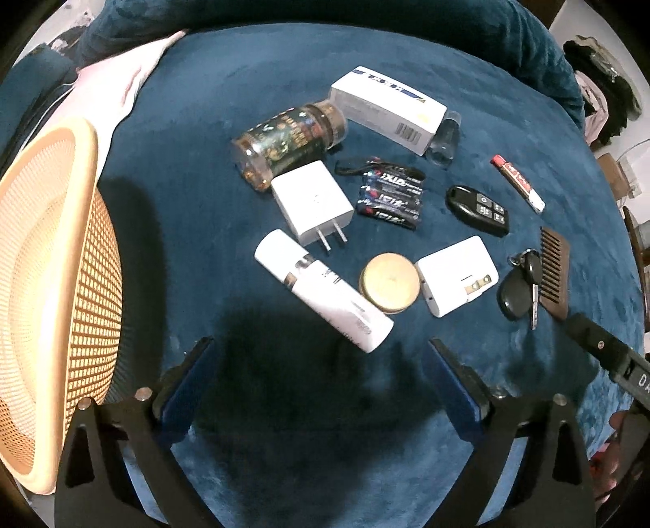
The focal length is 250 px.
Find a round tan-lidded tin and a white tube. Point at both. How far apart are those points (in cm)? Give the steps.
Round tan-lidded tin: pixel (389, 283), depth ≈ 15.5 cm
White tube: pixel (323, 295), depth ≈ 14.1 cm
Gap in the image plane ≈ 4.2 cm
Depth gap = 15.5 - 14.1 = 1.4 cm
Straight-line distance = sqrt(gap in the image plane^2 + depth gap^2) = sqrt(4.2^2 + 1.4^2) = 4.4 cm
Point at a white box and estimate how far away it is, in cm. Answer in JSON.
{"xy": [386, 108], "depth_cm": 18.4}
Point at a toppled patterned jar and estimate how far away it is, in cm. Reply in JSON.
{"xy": [291, 142], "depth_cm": 15.1}
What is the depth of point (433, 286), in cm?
15.3
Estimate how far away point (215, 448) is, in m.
0.122
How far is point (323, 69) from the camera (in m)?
0.248
